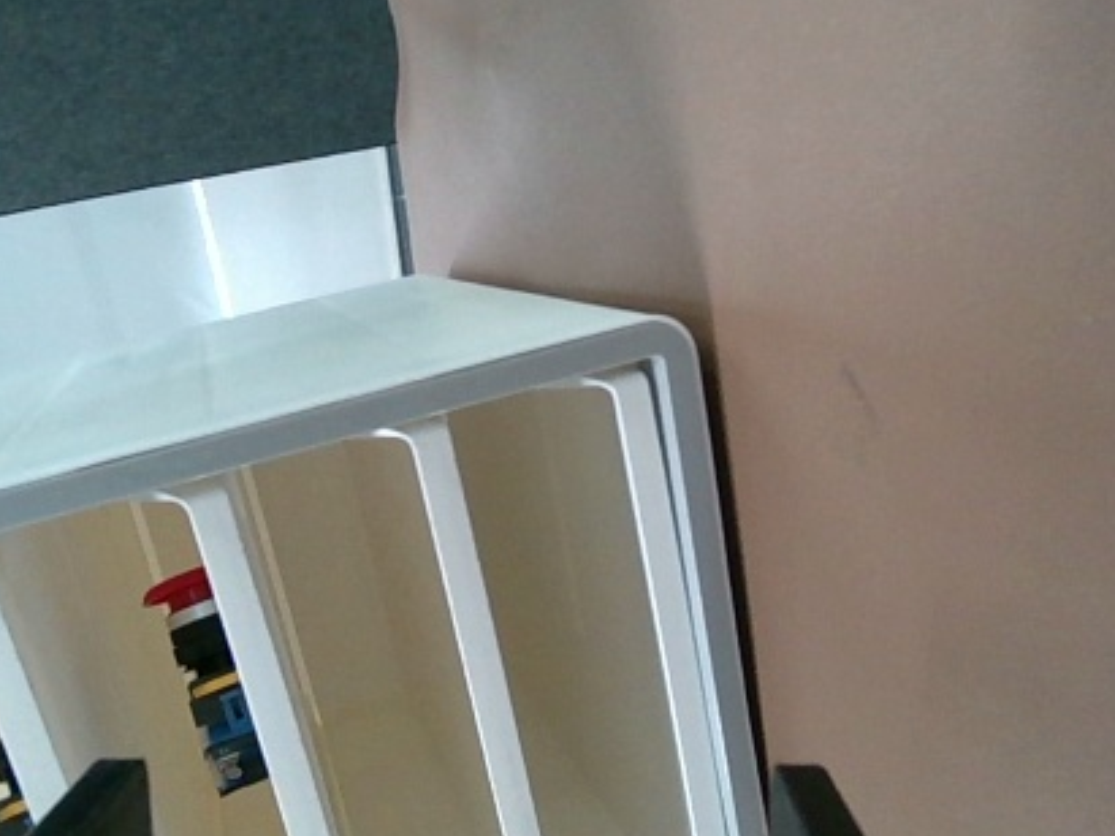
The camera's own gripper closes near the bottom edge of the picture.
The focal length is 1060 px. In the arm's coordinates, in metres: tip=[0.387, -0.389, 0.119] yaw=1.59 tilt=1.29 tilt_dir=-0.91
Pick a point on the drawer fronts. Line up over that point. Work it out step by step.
Drawer fronts: at (492, 739)
Spot straight below the gripper: (1103, 594)
Error right in the image ≈ -0.104 m
Error up in the image ≈ -0.144 m
Image right, in the arm's axes = (cos(yaw), sin(yaw)) = (cos(1.59), sin(1.59)) = (-0.019, 1.000)
Image up, in the arm's axes = (-sin(yaw), cos(yaw)) = (-1.000, -0.019)
Move = error right × image right + error up × image up = -0.104 × (-0.019, 1.000) + (-0.144) × (-1.000, -0.019) = (0.146, -0.101) m
New position = tip + move = (0.387, -0.389) + (0.146, -0.101) = (0.533, -0.490) m
Distance to move = √(0.146² + (-0.101)²) = 0.178 m
Lined up before moving (within 0.02 m)? 0.178 ≥ 0.02, so no
